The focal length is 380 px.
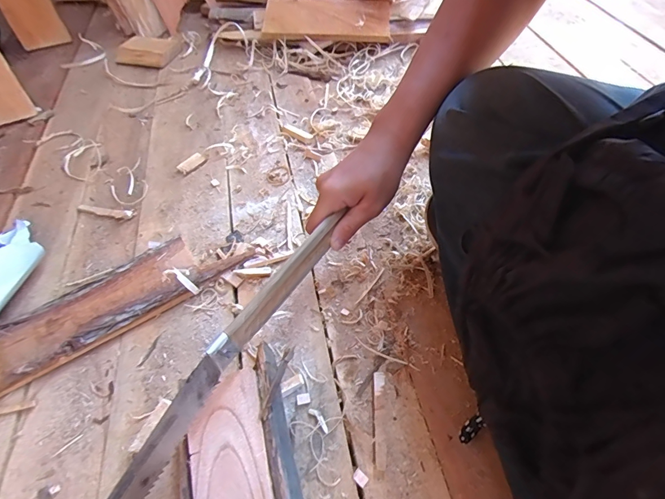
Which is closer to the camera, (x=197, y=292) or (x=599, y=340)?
(x=599, y=340)

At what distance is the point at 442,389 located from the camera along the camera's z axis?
37.0 cm

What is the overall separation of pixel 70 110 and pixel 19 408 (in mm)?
541

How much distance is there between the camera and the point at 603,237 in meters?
0.235

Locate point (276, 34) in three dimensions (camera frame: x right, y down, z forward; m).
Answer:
(-0.105, -0.404, 0.718)

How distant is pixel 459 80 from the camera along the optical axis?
36.5 cm

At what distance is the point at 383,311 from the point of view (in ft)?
1.380

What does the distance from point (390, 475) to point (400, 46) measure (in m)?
0.730

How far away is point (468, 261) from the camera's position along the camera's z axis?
0.308m

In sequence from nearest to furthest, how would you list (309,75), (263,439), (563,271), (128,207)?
1. (563,271)
2. (263,439)
3. (128,207)
4. (309,75)

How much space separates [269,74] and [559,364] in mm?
684

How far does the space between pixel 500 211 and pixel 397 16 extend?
24.72 inches

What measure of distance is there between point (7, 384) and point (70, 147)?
39.9cm

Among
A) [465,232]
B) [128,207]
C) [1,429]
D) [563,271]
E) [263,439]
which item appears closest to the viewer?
[563,271]

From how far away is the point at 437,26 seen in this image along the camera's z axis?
372mm

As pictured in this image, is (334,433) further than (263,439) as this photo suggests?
Yes

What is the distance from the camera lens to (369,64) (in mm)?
722

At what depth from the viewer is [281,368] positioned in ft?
0.990

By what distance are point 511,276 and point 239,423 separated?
0.230 metres

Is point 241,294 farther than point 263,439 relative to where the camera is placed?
Yes

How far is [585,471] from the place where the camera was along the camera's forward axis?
20.5 centimetres

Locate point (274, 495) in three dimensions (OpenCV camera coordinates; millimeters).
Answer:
(-41, 172, 267)

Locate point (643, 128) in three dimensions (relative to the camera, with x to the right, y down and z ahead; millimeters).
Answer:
(233, -90, 286)
